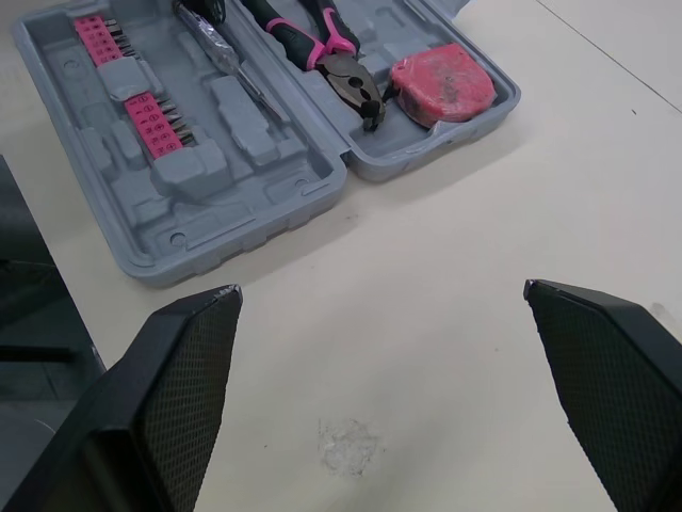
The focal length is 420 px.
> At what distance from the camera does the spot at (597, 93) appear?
The spot at (597, 93) lies at roughly 0.303 m from the camera.
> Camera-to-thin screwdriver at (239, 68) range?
From the viewpoint of this photo, the thin screwdriver at (239, 68) is 0.253 m away.
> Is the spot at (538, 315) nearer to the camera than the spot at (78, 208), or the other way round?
In this photo, of the spot at (78, 208) and the spot at (538, 315), the one closer to the camera is the spot at (538, 315).
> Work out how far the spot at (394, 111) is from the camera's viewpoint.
The distance from the camera to the spot at (394, 111) is 0.256 m.
